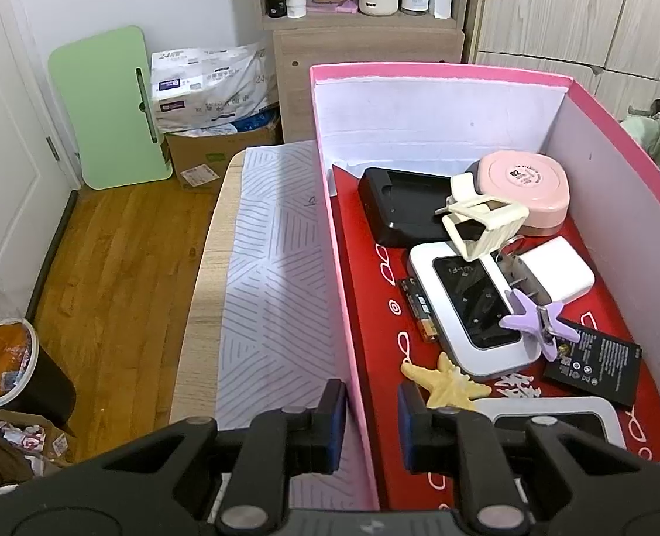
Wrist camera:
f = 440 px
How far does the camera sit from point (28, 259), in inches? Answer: 45.7 in
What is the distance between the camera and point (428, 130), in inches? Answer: 12.6 in
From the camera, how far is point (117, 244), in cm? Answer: 132.4 cm
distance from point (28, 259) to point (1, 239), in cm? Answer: 14.5 cm
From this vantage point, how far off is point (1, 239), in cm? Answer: 103.0 cm
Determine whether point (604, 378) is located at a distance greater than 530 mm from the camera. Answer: no
